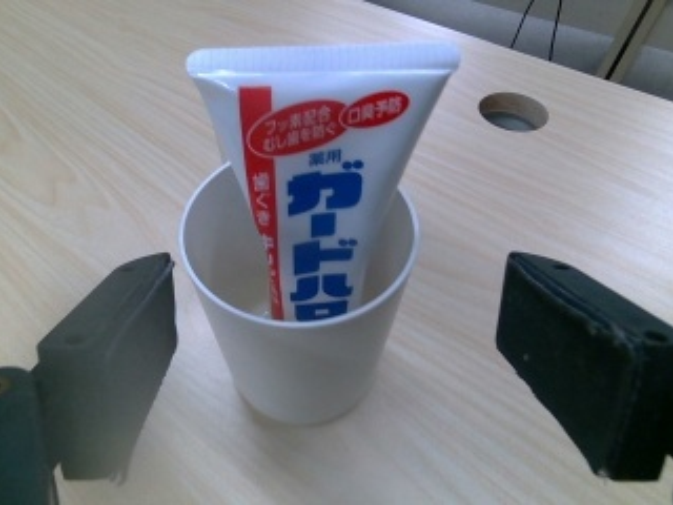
Of the point at (442, 167) and the point at (287, 438), which has the smaller depth? Tell me briefly. Answer: The point at (287, 438), it seems.
Would you say the point at (608, 30) or the point at (17, 186) is farther from the camera? Tell me briefly. Answer: I'd go with the point at (608, 30).
Can you tell me which is farther away, the point at (625, 200) or the point at (211, 211)? Tell me briefly. Answer: The farther one is the point at (625, 200).
what is distance of the point at (133, 78) to the camera
Tell me briefly. Answer: Around 37.1 centimetres.
